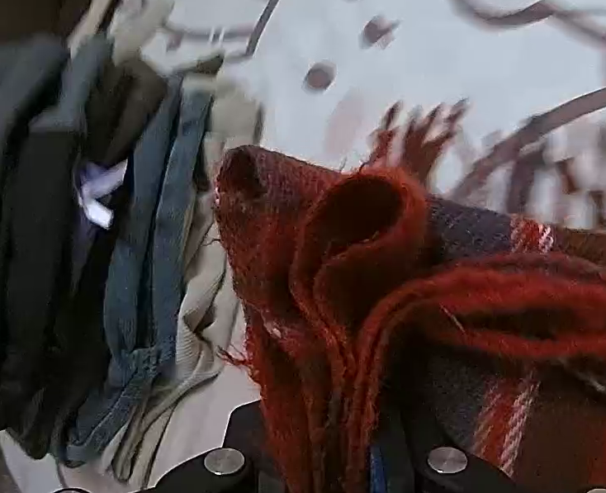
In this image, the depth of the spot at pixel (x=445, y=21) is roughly 29.4 centimetres.
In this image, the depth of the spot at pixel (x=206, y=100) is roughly 33.3 centimetres.
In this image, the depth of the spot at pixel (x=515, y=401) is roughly 9.3 centimetres.
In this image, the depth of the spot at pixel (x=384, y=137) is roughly 29.9 centimetres.
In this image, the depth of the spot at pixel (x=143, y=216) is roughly 30.2 centimetres.
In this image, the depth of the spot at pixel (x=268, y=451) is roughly 8.0 centimetres.
